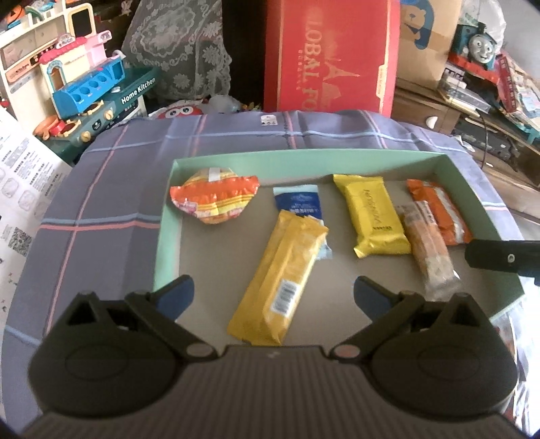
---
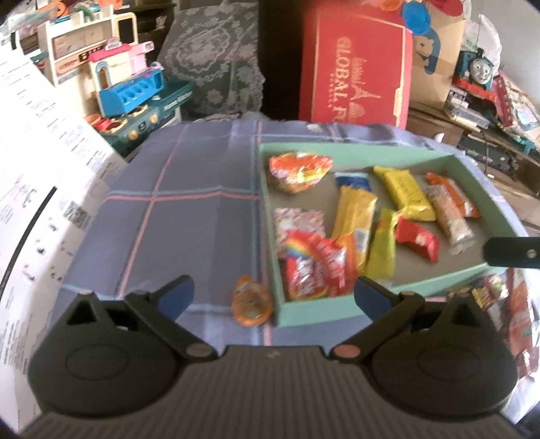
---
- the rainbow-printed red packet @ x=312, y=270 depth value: 248 mm
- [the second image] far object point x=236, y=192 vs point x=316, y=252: Point x=236, y=192
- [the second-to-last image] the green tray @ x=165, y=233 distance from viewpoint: 220 mm
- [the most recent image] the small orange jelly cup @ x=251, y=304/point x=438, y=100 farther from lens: Point x=438, y=100
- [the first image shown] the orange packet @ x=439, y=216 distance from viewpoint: 277 mm
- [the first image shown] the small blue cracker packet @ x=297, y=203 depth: 286 mm
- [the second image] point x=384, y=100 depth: 649 mm
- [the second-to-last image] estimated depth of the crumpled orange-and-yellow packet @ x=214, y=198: 234 mm
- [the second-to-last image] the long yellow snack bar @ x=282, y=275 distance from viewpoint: 223 mm
